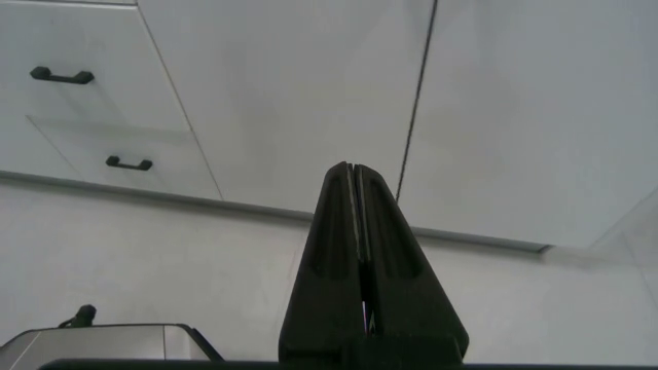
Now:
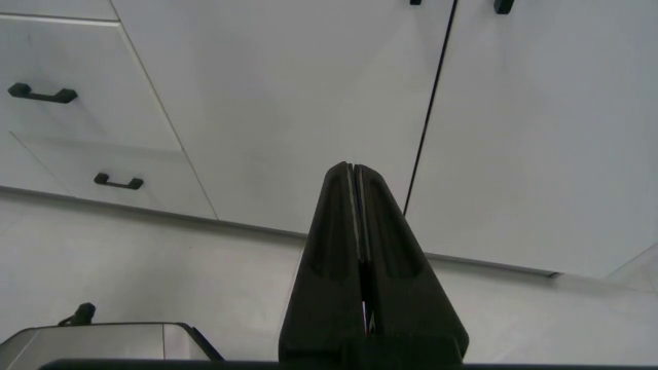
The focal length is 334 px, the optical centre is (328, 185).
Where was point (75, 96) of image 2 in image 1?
[92, 77]
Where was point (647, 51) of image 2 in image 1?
[611, 26]
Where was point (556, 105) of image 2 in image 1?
[535, 78]
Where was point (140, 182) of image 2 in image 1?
[149, 163]
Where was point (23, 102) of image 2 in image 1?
[42, 84]
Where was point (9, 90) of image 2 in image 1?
[31, 73]
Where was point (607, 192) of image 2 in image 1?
[585, 163]
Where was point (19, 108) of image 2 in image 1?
[37, 90]
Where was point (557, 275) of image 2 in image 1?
[547, 249]
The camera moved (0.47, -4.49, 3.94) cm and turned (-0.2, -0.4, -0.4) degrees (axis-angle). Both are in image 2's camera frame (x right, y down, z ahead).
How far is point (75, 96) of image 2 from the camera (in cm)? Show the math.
Same point in image 1: (92, 77)
Lens distortion: small
With the camera's turn undone = (92, 77) rotated by (0.2, 0.4, 0.4) degrees = (96, 75)
Disparity in x = 96 − 75 = 21 px
Pixels from centre = 96 − 328 = -232 px
Depth = (focal length × move right − pixels from centre × move ahead) ÷ disparity = (334 × 0.47 − (-232) × 3.94) ÷ 21 = (156.98 − (-914.08)) ÷ 21 = 1071.06 ÷ 21 = 51.0 cm
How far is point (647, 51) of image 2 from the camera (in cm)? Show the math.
Same point in image 1: (611, 26)
Lens distortion: small
With the camera's turn undone = (611, 26) rotated by (0.2, 0.4, 0.4) degrees = (617, 26)
Disparity in x = 617 − 647 = -30 px
Pixels from centre = 617 − 328 = 289 px
Depth = (focal length × move right − pixels from centre × move ahead) ÷ disparity = (334 × 0.47 − 289 × 3.94) ÷ (-30) = (156.98 − 1138.66) ÷ (-30) = -981.68 ÷ (-30) = 32.7 cm
